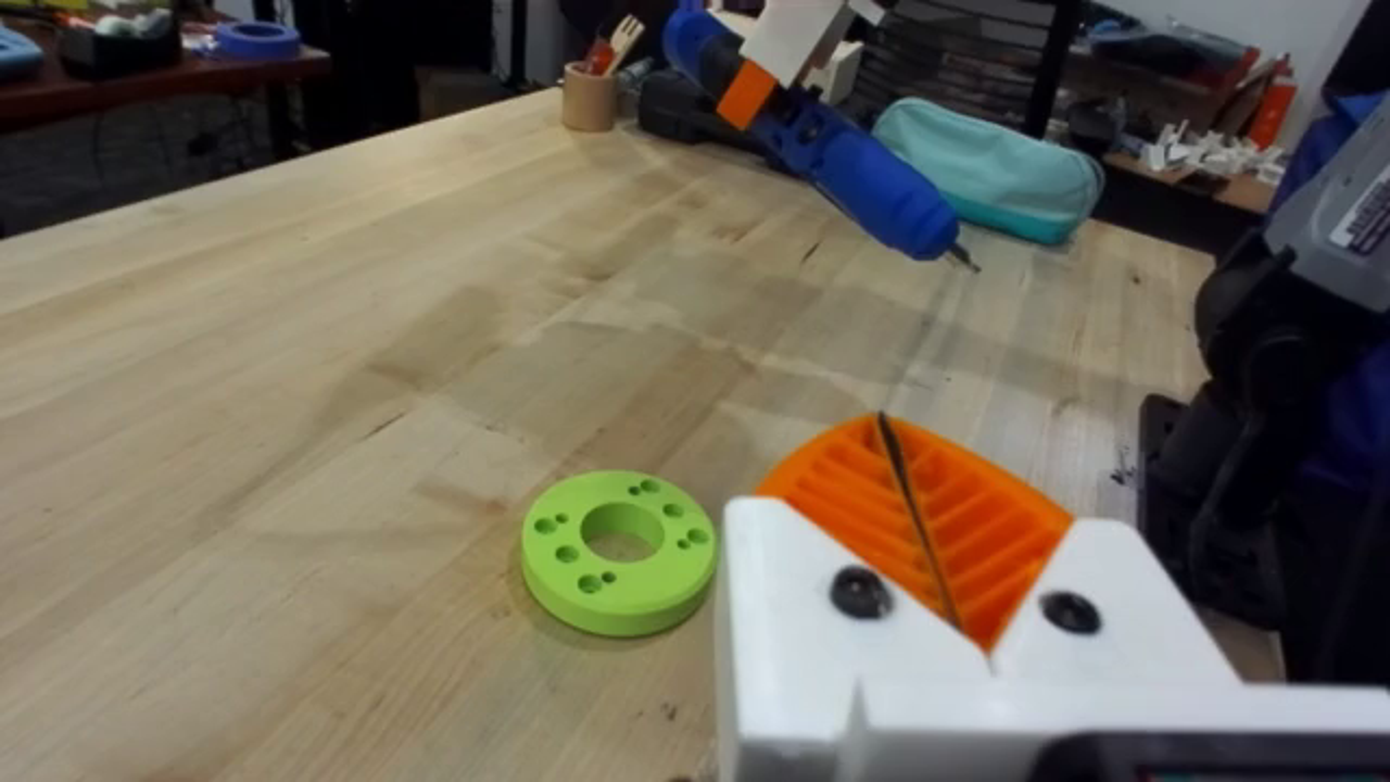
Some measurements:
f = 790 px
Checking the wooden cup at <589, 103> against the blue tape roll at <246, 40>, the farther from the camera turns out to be the blue tape roll.
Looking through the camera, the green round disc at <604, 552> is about thirty-six centimetres away.
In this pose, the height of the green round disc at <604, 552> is two centimetres.
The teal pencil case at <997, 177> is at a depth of seventy-seven centimetres.
